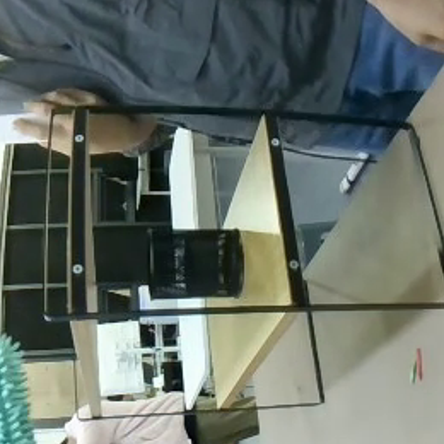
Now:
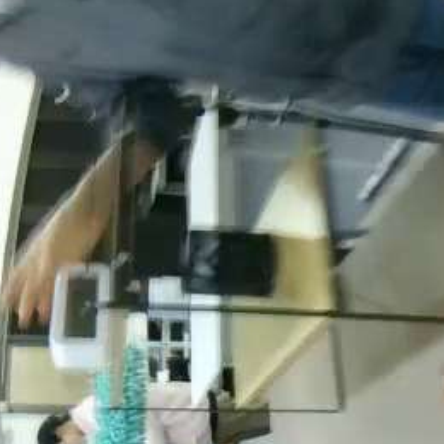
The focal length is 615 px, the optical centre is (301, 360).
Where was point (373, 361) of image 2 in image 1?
[349, 352]
